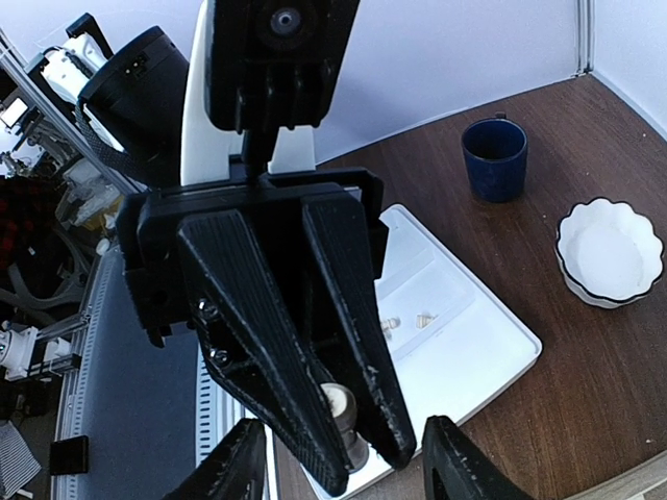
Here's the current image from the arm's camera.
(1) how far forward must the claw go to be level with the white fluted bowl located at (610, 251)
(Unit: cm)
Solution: I'd say 25 centimetres.
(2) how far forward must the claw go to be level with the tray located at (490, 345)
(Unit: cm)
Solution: I'd say 22 centimetres.
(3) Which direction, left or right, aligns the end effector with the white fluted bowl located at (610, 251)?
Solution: Confirmed: right.
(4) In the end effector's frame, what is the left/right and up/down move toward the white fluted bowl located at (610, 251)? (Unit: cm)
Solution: Move 33 centimetres to the right and 6 centimetres down.
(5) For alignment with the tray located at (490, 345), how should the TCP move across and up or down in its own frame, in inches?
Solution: Aligning the claw with the tray located at (490, 345) in the tool frame takes 6 inches to the right and 6 inches down.
